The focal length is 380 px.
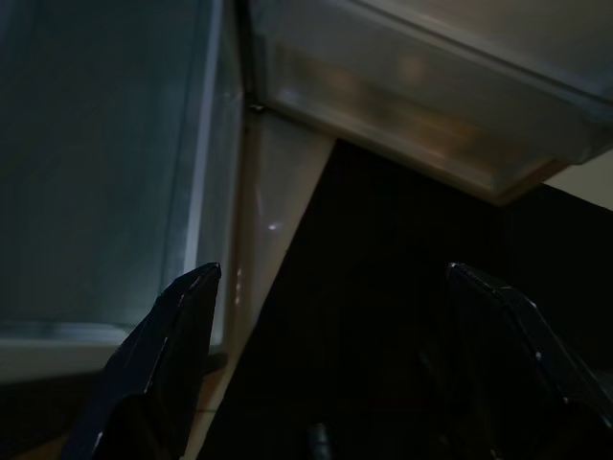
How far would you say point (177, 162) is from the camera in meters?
0.41

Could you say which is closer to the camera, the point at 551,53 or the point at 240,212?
the point at 551,53

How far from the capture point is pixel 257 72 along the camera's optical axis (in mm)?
646

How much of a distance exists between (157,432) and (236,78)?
0.67 meters

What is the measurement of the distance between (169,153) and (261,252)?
320 millimetres

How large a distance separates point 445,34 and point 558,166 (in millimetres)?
281

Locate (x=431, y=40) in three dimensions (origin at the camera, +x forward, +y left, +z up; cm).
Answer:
(42.6, -14.2, 21.7)

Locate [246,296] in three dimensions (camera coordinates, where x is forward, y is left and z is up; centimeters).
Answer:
(67.5, 10.6, -11.5)

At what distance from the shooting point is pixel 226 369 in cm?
64.3

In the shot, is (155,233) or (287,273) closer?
(155,233)

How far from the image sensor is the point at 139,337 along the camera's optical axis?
7.3 centimetres

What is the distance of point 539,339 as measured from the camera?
0.07 metres

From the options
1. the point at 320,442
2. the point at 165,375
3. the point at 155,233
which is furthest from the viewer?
the point at 320,442

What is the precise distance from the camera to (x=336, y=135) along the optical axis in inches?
29.29

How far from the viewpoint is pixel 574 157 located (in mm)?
433

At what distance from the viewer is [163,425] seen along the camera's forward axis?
0.07 metres

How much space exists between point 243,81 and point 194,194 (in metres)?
0.37

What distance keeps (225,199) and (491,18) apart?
17.32 inches

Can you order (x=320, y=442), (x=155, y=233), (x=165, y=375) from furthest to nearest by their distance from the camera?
(x=320, y=442)
(x=155, y=233)
(x=165, y=375)

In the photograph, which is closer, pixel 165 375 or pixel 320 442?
pixel 165 375

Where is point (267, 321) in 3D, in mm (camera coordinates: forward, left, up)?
(672, 68, -159)

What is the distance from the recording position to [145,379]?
0.211 ft

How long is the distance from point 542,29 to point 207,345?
18.87 inches
